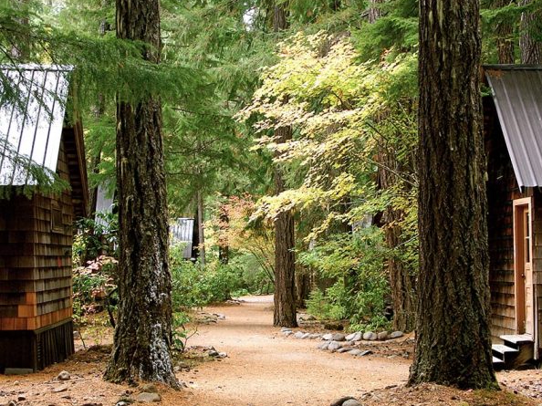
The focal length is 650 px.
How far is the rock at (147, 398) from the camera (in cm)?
761.7
